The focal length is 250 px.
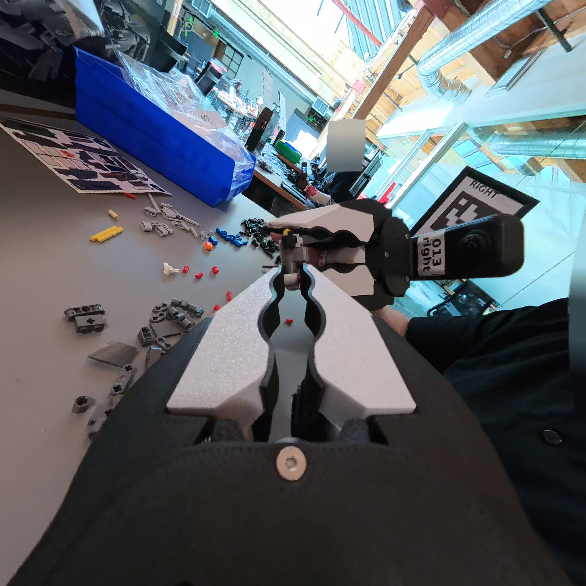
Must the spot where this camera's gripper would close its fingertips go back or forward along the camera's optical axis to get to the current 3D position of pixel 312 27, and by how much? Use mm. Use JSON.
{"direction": "forward", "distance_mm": 4529}

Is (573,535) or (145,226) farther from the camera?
(145,226)

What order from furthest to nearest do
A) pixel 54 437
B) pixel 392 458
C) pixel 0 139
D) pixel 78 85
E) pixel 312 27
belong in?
pixel 312 27
pixel 78 85
pixel 0 139
pixel 54 437
pixel 392 458

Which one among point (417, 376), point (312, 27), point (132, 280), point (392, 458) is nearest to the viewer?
point (392, 458)

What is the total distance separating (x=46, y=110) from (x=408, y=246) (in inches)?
23.26

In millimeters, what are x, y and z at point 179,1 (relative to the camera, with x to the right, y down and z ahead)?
(-2186, -5588, 4716)

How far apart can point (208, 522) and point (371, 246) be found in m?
0.21

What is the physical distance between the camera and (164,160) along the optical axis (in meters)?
0.45

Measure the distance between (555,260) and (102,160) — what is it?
4.00 metres

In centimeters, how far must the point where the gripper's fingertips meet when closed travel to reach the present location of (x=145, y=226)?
25.3

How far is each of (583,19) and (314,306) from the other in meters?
4.49

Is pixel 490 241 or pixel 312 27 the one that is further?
pixel 312 27

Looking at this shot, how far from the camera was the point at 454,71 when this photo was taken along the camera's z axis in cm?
414.5

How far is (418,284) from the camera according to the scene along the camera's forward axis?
4.27 m

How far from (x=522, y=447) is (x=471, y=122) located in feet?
14.80

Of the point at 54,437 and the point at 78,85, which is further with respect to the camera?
the point at 78,85

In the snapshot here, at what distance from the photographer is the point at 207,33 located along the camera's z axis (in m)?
4.94

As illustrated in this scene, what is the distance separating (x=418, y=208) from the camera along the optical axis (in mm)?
4217

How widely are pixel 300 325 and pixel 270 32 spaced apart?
6.97 m

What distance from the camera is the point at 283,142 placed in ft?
8.44

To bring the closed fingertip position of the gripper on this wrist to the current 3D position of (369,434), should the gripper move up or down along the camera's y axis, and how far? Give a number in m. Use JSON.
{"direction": "down", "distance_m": 0.050}

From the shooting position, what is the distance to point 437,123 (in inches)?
161.84

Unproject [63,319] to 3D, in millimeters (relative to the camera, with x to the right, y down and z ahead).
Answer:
(-170, 19, 183)

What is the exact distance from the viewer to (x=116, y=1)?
16.18 inches

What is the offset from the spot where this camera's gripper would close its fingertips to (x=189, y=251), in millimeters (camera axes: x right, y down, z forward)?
(-143, -41, 186)

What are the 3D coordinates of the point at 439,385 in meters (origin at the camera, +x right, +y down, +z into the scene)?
(0.041, 0.026, 0.069)

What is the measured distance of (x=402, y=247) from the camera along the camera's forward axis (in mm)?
232
